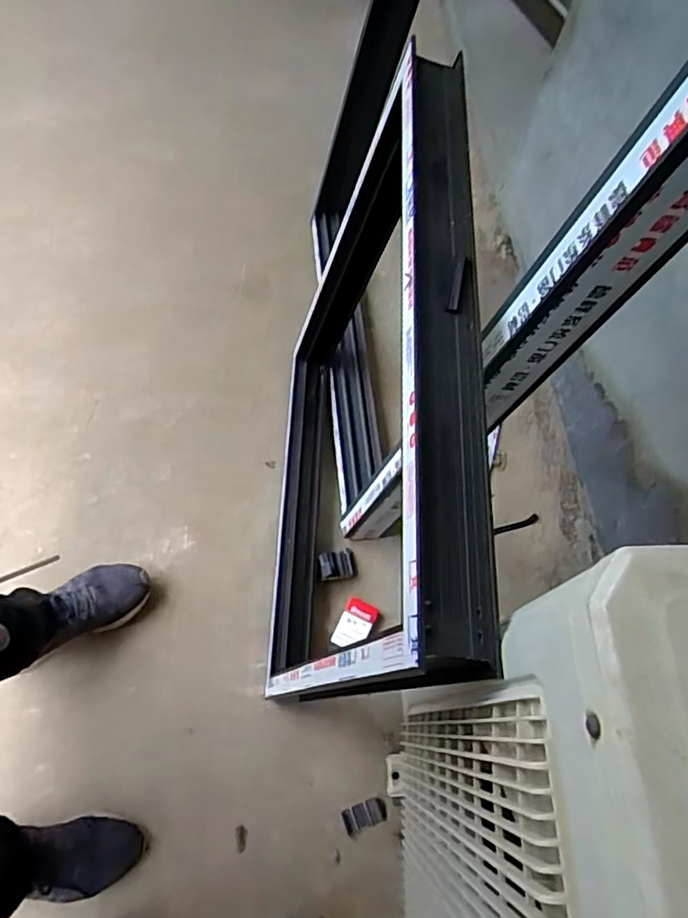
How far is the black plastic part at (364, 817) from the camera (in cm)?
98.3
